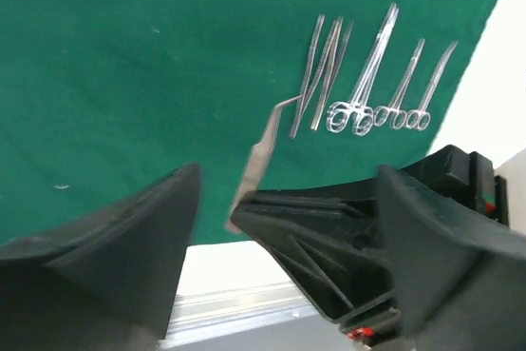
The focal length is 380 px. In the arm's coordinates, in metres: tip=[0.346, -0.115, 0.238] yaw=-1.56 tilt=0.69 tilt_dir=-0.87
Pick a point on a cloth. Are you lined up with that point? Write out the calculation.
Cloth: pixel (150, 72)
Where the gripper would land if lowered vertically: (160, 46)
Gap right in the picture ≈ -0.011 m
Gap up in the picture ≈ -0.021 m
Picture right, in the arm's axes = (cos(yaw), sin(yaw)) = (cos(-1.56), sin(-1.56)) = (0.011, -1.000)
Picture up, in the arm's axes = (-sin(yaw), cos(yaw)) = (1.000, 0.011)
Move = gap right · picture right + gap up · picture up = -0.011 · (0.011, -1.000) + (-0.021) · (1.000, 0.011) = (-0.021, 0.011) m
Target = tip + move = (0.346, -0.115) + (-0.021, 0.011) = (0.325, -0.104) m
Distance to move = √((-0.021)² + 0.011²) = 0.024 m
Lined up (within 0.02 m)? 0.024 ≥ 0.02, so no
